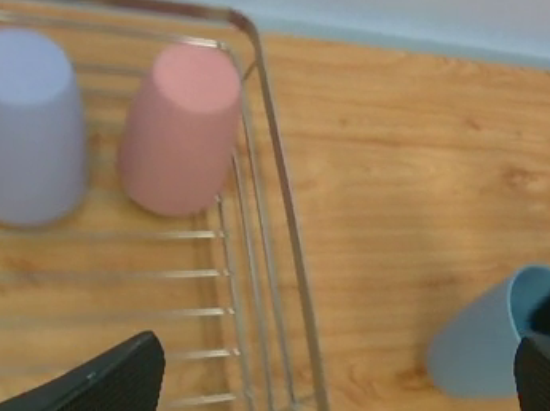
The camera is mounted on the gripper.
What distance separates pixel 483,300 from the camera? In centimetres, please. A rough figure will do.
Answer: I'd say 40 cm.
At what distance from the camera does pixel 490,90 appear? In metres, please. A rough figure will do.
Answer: That's 0.67 m.
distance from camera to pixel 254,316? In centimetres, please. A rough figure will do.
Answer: 46 cm from the camera.
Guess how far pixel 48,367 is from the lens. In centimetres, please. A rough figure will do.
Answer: 40 cm.
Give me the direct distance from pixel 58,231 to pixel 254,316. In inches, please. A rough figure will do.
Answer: roughly 6 in
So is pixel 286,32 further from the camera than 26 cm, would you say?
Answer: yes
